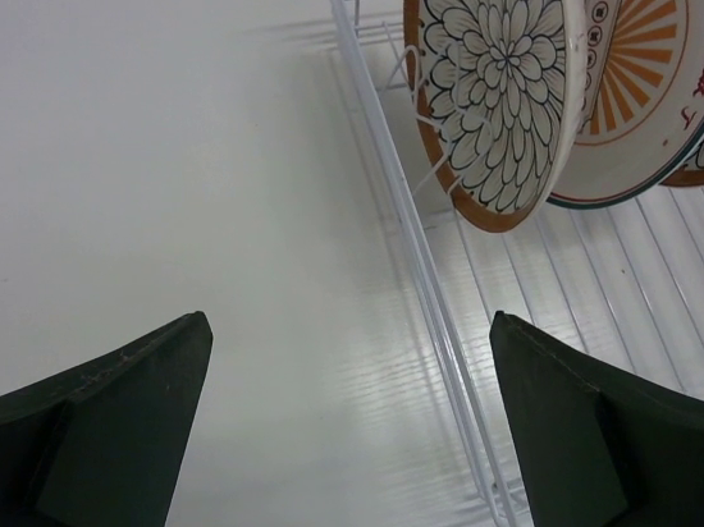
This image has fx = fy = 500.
1. Is the dish rack at (654, 283) leftward or rightward of the gripper?
It's right for the dish rack at (654, 283).
2. Determine if the end effector, advanced 9 cm along its pointing direction, would still be short of the dish rack at (654, 283). Answer yes or no.
yes
3. How far is the plate at (492, 23) from my fingertips? Round it.
22 cm from the fingertips.
